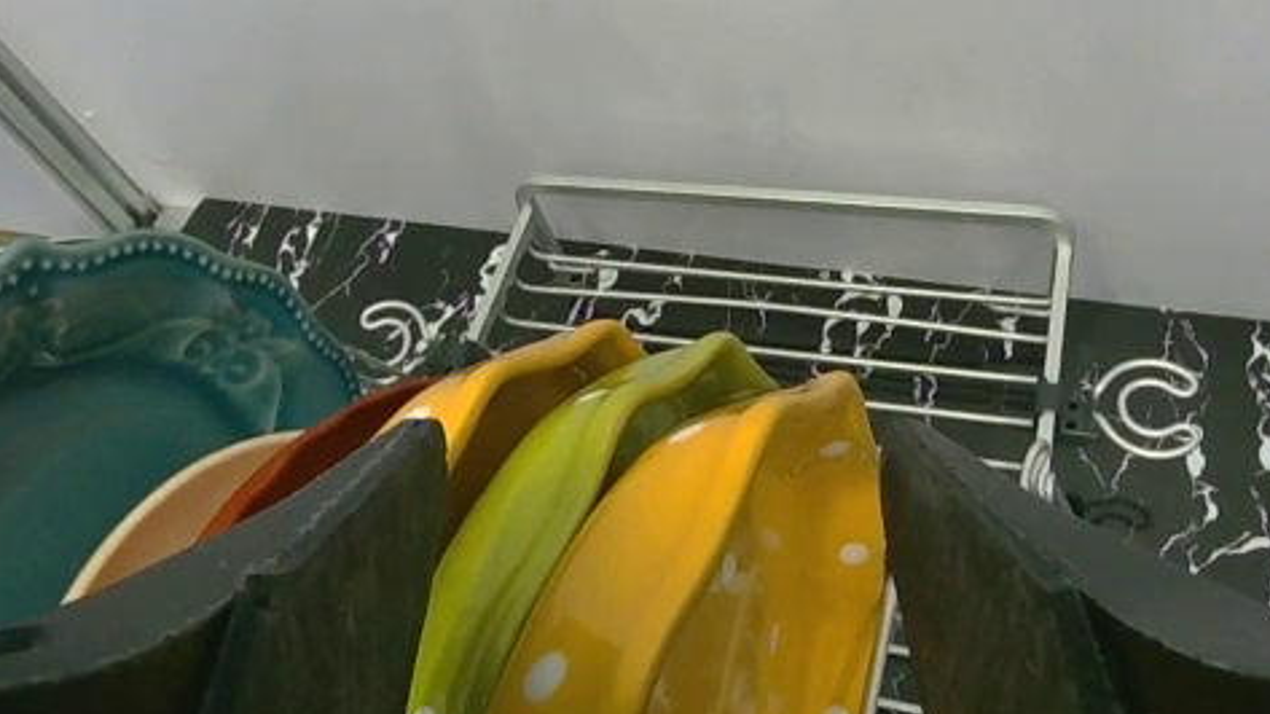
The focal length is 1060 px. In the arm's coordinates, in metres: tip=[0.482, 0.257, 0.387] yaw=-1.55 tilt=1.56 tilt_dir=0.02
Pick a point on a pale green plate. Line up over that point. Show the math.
Pale green plate: pixel (519, 527)
Going straight down, the gripper lands at: (678, 489)
Offset right in the image ≈ -0.024 m
Offset up in the image ≈ -0.004 m
Image right, in the arm's axes = (cos(yaw), sin(yaw)) = (cos(-1.55), sin(-1.55)) = (0.021, -1.000)
Image up, in the arm's axes = (-sin(yaw), cos(yaw)) = (1.000, 0.021)
Move = offset right × image right + offset up × image up = -0.024 × (0.021, -1.000) + (-0.004) × (1.000, 0.021) = (-0.005, 0.024) m
Goal = tip + move = (0.482, 0.257) + (-0.005, 0.024) = (0.477, 0.281) m
Length of the move = √((-0.005)² + 0.024²) = 0.025 m
Lined up already (within 0.02 m)? 0.025 ≥ 0.02, so no
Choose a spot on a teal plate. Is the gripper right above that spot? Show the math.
Teal plate: pixel (1, 406)
Going straight down, the gripper lands at: (678, 489)
Offset right in the image ≈ -0.166 m
Offset up in the image ≈ 0.056 m
Image right, in the arm's axes = (cos(yaw), sin(yaw)) = (cos(-1.55), sin(-1.55)) = (0.021, -1.000)
Image up, in the arm's axes = (-sin(yaw), cos(yaw)) = (1.000, 0.021)
Move = offset right × image right + offset up × image up = -0.166 × (0.021, -1.000) + 0.056 × (1.000, 0.021) = (0.053, 0.167) m
Goal = tip + move = (0.482, 0.257) + (0.053, 0.167) = (0.535, 0.424) m
Length of the move = √(0.053² + 0.167²) = 0.175 m
Lined up (within 0.02 m)? 0.175 ≥ 0.02, so no
